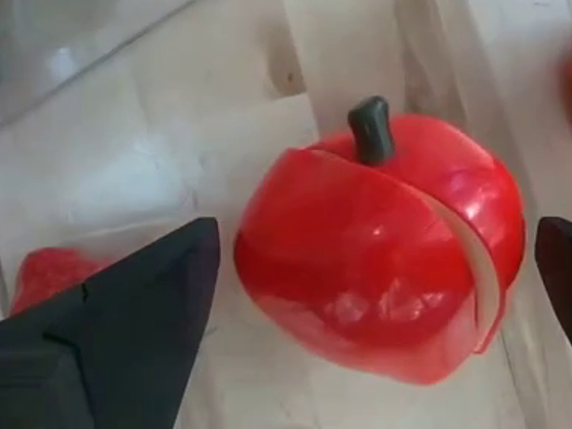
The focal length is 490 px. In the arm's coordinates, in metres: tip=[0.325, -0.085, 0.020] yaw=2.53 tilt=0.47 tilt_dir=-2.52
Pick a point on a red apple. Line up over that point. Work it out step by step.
Red apple: at (379, 264)
Where the gripper would land: (393, 239)
Offset right in the picture: about -0.008 m
Offset up in the picture: about -0.003 m
Picture right, in the arm's axes = (cos(yaw), sin(yaw)) = (cos(2.53), sin(2.53)) = (-0.819, 0.574)
Picture up, in the arm's axes = (-sin(yaw), cos(yaw)) = (-0.574, -0.819)
Move = offset right * picture right + offset up * picture up = -0.008 * (-0.819, 0.574) + (-0.003) * (-0.574, -0.819) = (0.008, -0.002) m
Target = tip + move = (0.325, -0.085) + (0.008, -0.002) = (0.333, -0.087) m
Distance to move = sqrt(0.008^2 + (-0.002)^2) = 0.008 m
Lined up before the move (within 0.02 m)? 0.008 < 0.02, so yes
